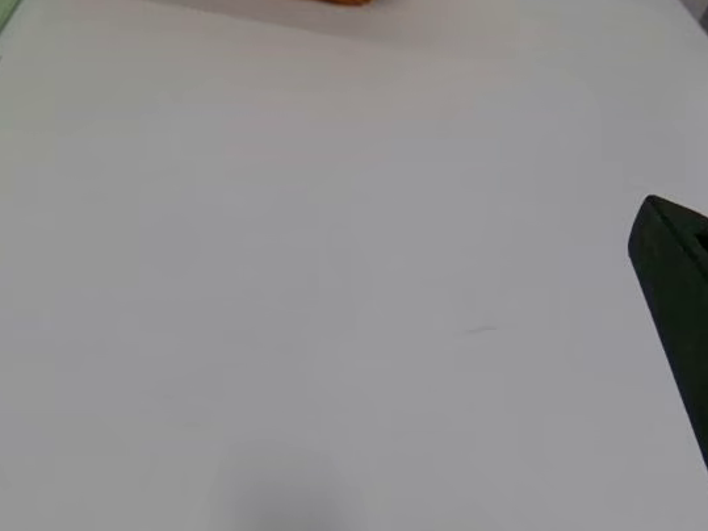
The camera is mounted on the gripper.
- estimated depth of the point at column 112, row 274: 26.7cm
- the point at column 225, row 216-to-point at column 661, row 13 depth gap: 28.5cm
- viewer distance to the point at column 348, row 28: 45.3cm
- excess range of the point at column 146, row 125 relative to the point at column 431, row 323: 4.4cm
